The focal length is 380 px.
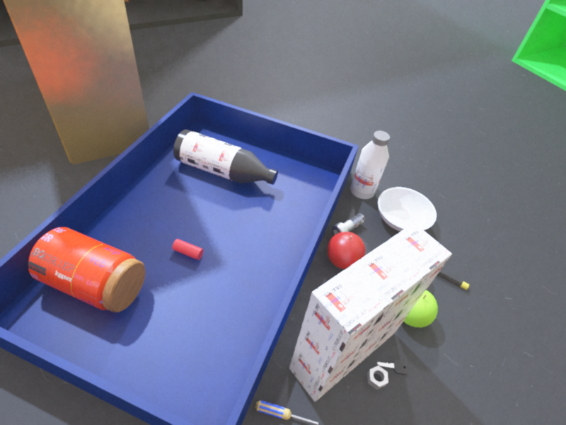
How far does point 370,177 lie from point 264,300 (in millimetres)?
325

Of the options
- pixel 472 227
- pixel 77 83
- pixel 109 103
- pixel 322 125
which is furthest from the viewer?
pixel 322 125

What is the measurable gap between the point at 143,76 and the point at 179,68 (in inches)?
4.11

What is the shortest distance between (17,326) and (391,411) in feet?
1.797

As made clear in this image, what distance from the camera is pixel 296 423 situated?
0.508 meters

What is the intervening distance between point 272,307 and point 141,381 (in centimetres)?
21.3

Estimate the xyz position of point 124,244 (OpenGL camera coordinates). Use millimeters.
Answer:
(-276, -56, -667)

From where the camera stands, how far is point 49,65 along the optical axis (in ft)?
2.106

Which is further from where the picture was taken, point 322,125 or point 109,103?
point 322,125

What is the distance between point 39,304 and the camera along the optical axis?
1.901ft

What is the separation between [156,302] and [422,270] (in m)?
0.401

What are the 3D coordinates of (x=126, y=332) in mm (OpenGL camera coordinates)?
(-230, -177, -565)

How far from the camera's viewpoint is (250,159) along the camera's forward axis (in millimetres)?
756

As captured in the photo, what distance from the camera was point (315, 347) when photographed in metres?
0.449

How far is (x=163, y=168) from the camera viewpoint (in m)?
0.804

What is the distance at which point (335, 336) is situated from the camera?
394 mm

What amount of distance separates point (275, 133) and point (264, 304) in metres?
0.403

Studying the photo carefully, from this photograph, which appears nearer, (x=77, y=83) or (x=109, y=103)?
(x=77, y=83)

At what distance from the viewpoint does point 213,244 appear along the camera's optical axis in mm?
686

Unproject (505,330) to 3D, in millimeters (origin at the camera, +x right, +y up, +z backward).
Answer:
(368, -195, -632)

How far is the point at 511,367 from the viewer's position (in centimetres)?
59.0

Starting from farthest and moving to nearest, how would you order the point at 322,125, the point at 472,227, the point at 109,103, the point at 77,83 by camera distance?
the point at 322,125 > the point at 472,227 > the point at 109,103 > the point at 77,83
